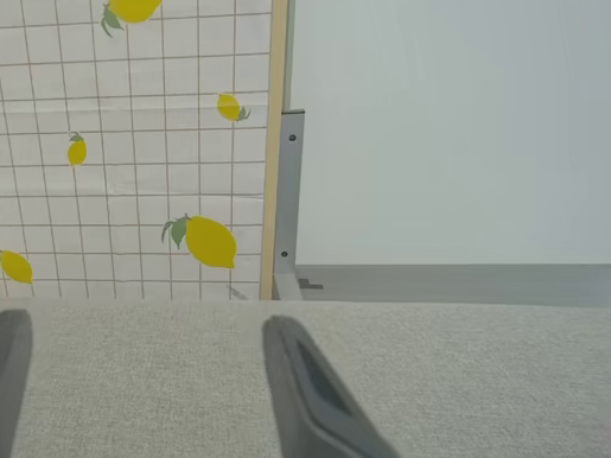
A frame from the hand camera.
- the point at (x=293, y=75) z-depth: 40 inches
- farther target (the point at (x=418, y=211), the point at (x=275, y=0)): The point at (x=418, y=211)
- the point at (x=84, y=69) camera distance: 32 inches
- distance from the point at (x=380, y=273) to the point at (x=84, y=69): 26 inches
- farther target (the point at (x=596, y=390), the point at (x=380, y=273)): The point at (x=380, y=273)
